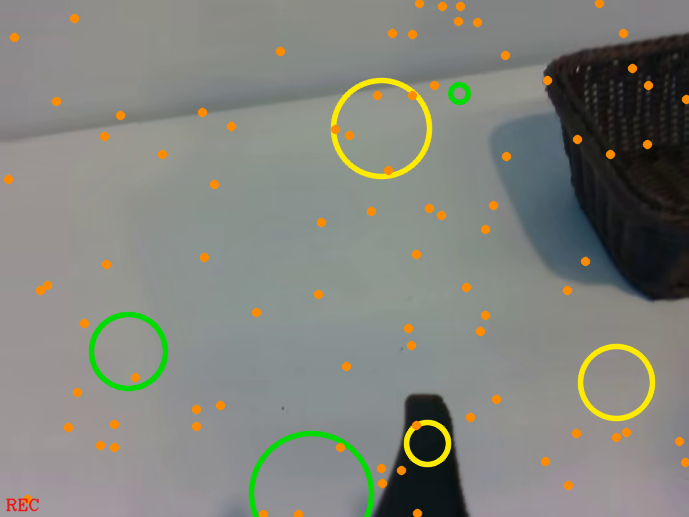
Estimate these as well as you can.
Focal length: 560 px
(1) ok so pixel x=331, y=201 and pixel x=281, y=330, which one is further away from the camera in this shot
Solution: Pixel x=331, y=201.
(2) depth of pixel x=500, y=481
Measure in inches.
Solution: 8.1 inches.
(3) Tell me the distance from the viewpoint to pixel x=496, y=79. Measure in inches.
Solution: 16.7 inches.
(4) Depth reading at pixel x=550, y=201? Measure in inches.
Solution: 12.3 inches.
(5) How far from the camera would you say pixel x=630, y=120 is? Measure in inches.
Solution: 12.6 inches.
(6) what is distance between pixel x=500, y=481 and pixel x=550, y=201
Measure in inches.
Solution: 6.4 inches.
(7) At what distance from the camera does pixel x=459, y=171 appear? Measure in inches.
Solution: 13.4 inches.
